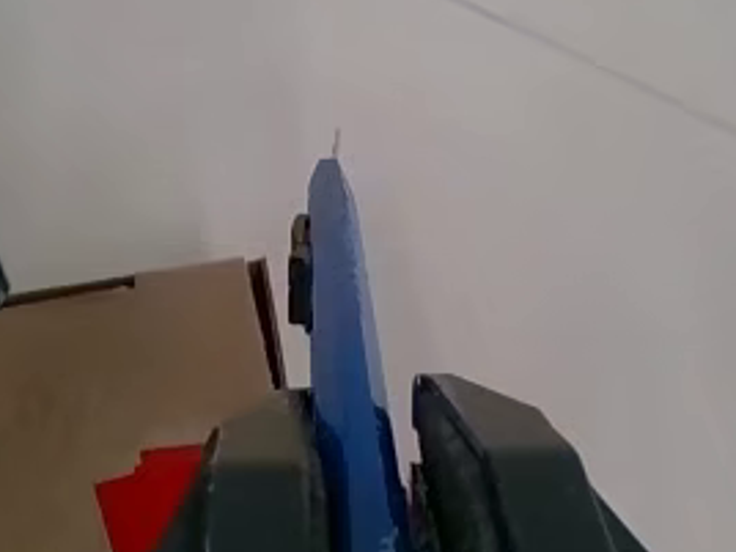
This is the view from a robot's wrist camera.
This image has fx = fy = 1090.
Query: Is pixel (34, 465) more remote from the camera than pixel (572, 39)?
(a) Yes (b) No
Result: b
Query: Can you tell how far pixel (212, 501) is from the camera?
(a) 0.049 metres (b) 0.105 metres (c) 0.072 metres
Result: c
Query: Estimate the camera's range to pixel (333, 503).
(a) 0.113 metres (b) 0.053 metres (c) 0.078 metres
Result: c
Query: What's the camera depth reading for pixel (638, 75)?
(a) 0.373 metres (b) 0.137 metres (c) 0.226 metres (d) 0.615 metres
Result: a
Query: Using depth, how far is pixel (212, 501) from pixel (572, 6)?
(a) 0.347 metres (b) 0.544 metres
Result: a
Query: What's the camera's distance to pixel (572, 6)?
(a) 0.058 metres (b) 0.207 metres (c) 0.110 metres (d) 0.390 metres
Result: d
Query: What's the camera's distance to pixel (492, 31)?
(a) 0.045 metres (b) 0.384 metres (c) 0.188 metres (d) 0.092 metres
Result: b
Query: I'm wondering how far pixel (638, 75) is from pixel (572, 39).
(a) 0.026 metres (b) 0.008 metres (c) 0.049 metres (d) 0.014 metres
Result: a
